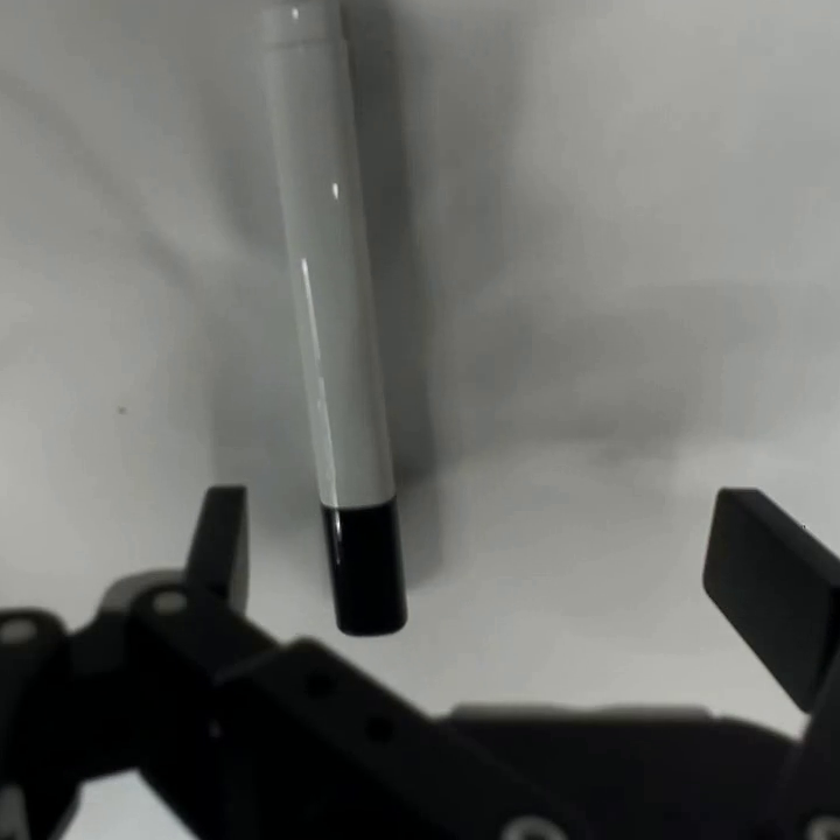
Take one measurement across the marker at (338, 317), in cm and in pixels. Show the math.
Real size ~ 1.7 cm
Edges: (296, 322), (374, 313)
Size in pixels = sqrt((374 - 296)**2 + (322 - 313)**2) = 79 px
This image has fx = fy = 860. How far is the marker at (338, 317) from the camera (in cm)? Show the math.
Distance = focal length * real size / size in pixels = 860 * 1.7 / 79 = 18.5 cm
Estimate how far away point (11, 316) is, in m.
0.200
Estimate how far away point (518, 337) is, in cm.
19.4
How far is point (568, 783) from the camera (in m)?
0.085
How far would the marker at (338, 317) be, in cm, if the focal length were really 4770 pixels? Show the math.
Distance = focal length * real size / size in pixels = 4770 * 1.7 / 79 = 102.6 cm
